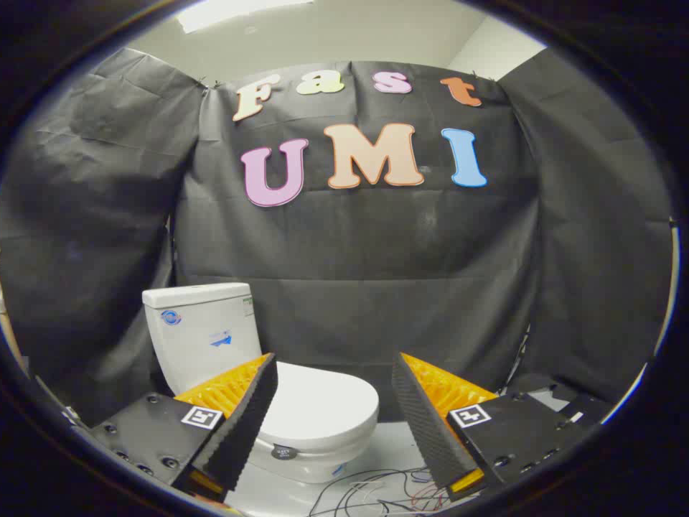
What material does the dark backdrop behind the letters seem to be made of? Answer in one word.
Fabric

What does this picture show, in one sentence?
A two-jawed gripper with orange and black fingers faces a white toilet in front of a black backdrop decorated with colorful letters spelling "Fast UMI".

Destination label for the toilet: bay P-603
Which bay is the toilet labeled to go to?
Bay P-603

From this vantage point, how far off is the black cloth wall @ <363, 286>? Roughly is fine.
810 millimeters.

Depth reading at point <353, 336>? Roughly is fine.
810 millimeters.

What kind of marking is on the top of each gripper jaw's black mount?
A black-and-white square marker

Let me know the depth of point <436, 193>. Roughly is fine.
783 millimeters.

